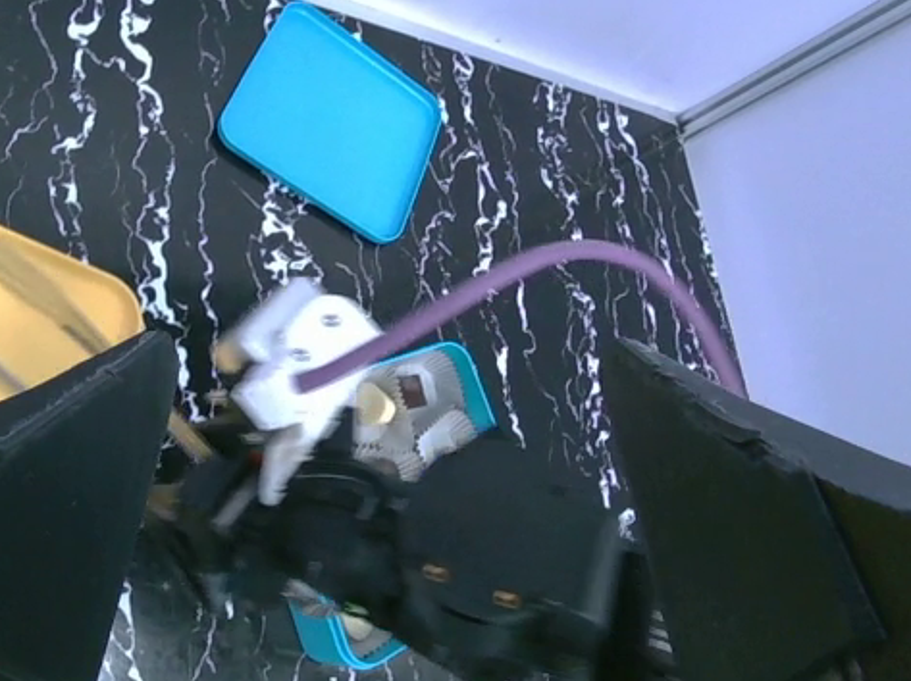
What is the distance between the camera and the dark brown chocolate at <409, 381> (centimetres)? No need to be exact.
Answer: About 60 cm from the camera.
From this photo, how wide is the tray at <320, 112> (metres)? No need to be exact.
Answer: Roughly 0.19 m.
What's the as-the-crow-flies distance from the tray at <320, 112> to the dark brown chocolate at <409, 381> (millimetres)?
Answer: 254 mm or so.
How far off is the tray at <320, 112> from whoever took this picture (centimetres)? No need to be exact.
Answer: It's about 68 cm away.
